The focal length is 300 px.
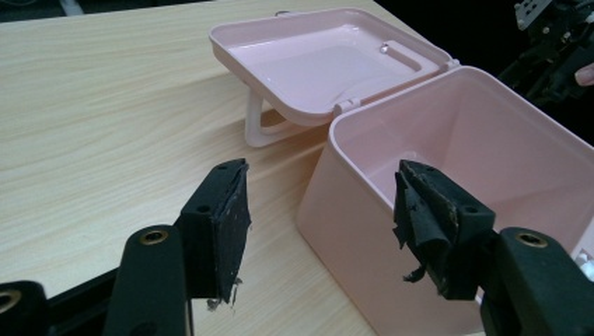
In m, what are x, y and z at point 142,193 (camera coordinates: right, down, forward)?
(-0.142, 0.025, 0.279)

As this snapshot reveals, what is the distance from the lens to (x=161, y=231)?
0.231 ft

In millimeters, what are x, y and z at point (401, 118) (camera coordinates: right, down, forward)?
(103, -48, 294)

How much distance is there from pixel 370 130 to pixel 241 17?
0.359m

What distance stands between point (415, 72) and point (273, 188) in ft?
0.654

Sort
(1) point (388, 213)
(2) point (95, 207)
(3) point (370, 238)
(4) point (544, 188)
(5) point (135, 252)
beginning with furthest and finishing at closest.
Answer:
(4) point (544, 188) → (2) point (95, 207) → (3) point (370, 238) → (1) point (388, 213) → (5) point (135, 252)

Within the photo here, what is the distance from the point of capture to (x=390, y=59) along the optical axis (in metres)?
0.348

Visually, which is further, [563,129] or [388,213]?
[563,129]

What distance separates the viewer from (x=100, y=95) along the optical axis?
1.107 ft

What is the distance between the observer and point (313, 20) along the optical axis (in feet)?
1.152

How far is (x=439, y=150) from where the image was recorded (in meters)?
0.369

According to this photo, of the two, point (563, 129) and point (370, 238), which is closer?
point (370, 238)

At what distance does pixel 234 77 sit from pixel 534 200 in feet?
1.223

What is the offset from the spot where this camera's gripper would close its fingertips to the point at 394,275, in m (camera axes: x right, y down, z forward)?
(0.054, 0.064, 0.087)

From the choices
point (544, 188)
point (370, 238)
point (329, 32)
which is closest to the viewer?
point (370, 238)

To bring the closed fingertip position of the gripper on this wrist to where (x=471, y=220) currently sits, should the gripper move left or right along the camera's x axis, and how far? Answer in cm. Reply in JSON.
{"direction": "right", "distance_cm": 3.0}

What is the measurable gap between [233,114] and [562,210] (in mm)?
354

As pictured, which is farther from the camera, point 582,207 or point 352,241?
point 582,207

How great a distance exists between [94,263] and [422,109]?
12.81 inches

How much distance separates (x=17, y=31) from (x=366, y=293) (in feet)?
1.616

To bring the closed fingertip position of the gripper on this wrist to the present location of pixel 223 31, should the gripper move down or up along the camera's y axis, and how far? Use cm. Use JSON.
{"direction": "up", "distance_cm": 13.7}

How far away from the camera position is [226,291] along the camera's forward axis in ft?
0.261

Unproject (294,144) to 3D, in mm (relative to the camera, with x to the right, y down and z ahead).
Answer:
(-1, -26, 358)

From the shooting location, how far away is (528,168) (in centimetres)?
30.0

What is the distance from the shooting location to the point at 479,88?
0.306 metres

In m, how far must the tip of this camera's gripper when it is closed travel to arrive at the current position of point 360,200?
0.090

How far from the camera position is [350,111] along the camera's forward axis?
8.49 inches
